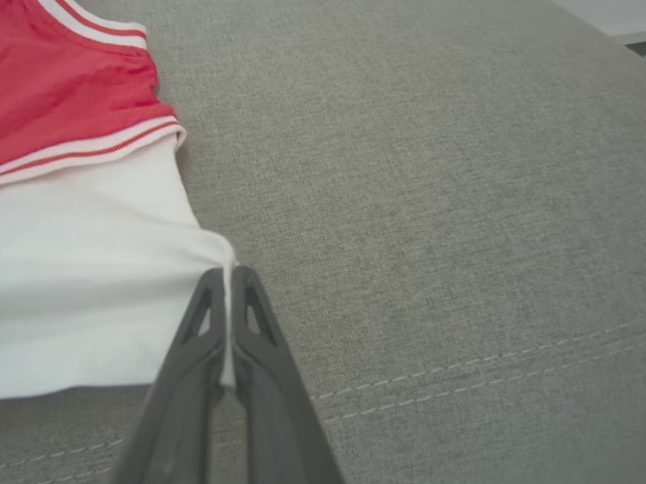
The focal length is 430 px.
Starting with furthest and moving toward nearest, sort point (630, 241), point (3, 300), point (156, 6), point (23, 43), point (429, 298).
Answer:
point (156, 6), point (23, 43), point (630, 241), point (429, 298), point (3, 300)

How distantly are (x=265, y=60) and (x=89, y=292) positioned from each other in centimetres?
14.5

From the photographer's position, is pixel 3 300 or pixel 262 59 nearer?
pixel 3 300

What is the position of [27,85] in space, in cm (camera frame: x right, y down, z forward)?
(-12.2, -6.6, 16.0)

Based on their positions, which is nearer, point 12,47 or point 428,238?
point 428,238

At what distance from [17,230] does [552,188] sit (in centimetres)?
17.8

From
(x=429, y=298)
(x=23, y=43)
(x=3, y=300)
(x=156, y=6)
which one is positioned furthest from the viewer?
(x=156, y=6)

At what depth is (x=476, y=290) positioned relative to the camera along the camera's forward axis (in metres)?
0.137

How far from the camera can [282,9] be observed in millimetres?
238

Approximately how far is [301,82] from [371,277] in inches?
4.08

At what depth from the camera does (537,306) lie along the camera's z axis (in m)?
0.137

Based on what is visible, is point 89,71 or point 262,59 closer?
point 89,71

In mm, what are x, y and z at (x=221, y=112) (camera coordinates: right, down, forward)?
(-44, -56, 183)

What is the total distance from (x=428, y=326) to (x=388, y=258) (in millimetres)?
23

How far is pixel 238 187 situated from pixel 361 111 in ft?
0.193

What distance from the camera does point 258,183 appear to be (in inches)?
6.59

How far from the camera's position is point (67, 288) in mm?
99

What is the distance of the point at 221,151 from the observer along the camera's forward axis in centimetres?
17.5

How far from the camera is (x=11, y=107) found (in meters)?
0.147

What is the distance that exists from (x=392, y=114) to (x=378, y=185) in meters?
0.041

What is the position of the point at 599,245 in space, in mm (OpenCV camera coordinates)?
(88, 2, 153)

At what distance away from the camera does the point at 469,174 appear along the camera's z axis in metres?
0.165

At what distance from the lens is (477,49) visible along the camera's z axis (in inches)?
8.57
